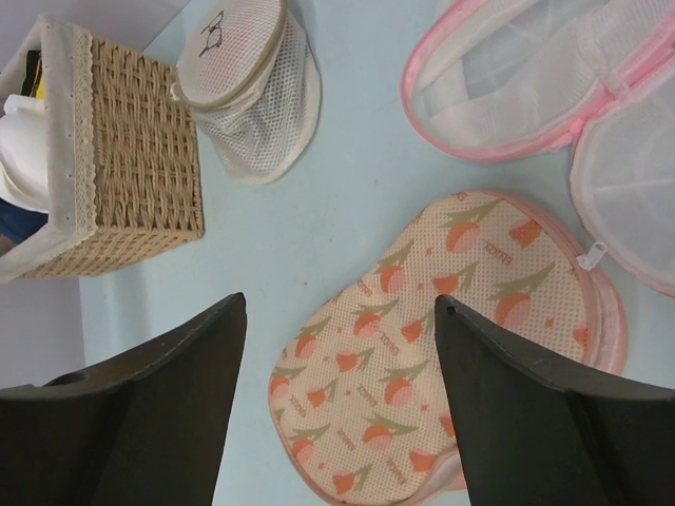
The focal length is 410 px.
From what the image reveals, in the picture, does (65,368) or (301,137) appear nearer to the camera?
(301,137)

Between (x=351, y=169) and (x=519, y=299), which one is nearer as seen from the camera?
(x=519, y=299)

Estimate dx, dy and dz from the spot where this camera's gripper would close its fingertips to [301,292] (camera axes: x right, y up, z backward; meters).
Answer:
(-0.043, -0.023, -0.296)

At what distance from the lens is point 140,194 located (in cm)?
49.2

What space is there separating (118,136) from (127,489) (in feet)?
1.650

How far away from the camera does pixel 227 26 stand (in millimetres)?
420

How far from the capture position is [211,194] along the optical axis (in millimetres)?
544

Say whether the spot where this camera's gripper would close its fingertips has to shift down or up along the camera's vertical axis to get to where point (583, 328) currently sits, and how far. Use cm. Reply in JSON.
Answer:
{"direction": "down", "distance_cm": 2.6}

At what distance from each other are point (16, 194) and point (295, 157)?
320 millimetres

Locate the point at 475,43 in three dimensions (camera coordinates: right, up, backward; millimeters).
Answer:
(96, 154, -296)

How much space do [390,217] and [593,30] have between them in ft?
0.660

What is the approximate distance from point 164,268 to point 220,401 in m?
0.543

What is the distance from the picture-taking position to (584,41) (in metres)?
0.239

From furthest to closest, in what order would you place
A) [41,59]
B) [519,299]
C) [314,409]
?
[41,59] → [314,409] → [519,299]

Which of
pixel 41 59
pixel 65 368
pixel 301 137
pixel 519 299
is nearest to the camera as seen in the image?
pixel 519 299

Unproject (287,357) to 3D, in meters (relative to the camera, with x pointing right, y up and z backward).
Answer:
(-0.055, -0.102, -0.414)

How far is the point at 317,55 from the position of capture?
44.0cm

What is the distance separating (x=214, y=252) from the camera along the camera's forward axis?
21.20 inches

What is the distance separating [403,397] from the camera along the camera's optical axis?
33.6cm

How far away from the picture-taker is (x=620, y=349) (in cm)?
23.5

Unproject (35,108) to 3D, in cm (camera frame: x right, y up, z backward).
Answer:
(-37.9, 18.3, -50.3)

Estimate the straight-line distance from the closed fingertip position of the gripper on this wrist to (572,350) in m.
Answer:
0.174

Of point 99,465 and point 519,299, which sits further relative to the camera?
point 519,299

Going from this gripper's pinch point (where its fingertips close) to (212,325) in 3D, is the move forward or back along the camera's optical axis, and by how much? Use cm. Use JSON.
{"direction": "back", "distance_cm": 3.9}

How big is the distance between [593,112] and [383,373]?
0.245 metres

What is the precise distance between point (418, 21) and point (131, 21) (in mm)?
477

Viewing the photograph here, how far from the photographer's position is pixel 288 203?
0.460m
